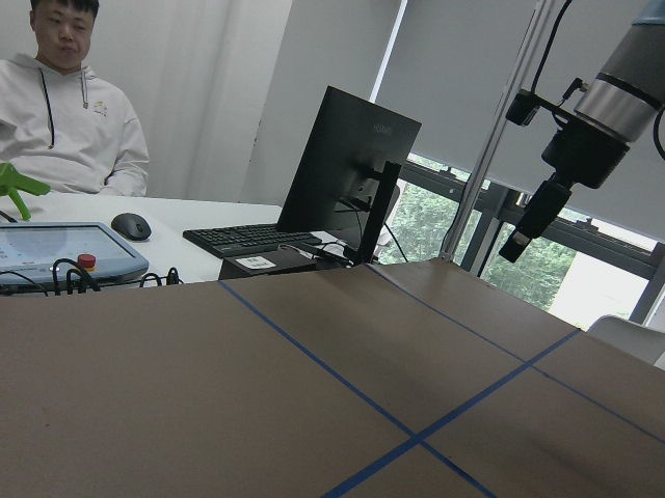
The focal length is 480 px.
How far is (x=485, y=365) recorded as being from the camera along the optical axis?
805mm

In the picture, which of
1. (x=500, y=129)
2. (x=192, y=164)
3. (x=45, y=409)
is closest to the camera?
(x=45, y=409)

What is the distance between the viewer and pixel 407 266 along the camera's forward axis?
1.224 m

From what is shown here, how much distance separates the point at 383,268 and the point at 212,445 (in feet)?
2.439

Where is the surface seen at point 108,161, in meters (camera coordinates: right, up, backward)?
(-0.787, 0.316, -1.694)

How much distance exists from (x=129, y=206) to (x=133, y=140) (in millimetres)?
609

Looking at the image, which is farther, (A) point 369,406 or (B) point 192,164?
(B) point 192,164

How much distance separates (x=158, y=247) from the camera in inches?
43.25

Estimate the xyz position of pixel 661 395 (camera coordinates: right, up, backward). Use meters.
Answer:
(0.635, -0.280, -0.927)

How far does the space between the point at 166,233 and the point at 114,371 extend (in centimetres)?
73.4

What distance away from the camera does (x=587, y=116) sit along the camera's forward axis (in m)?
0.568

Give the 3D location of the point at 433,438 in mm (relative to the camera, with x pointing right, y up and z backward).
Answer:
(119, -221, -567)

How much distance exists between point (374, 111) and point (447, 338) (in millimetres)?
559

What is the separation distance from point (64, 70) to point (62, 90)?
7.1 cm

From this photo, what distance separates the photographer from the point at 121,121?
1752mm

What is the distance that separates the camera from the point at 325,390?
1.932ft

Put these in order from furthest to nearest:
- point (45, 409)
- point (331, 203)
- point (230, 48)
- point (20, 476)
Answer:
point (230, 48) > point (331, 203) > point (45, 409) > point (20, 476)

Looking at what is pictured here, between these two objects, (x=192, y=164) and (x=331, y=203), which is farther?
(x=192, y=164)

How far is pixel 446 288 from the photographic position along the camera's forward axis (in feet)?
3.757

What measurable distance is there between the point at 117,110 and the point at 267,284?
1262mm

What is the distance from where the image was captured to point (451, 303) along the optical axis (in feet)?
3.441

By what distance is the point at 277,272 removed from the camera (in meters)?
1.019

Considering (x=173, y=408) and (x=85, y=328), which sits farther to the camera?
(x=85, y=328)
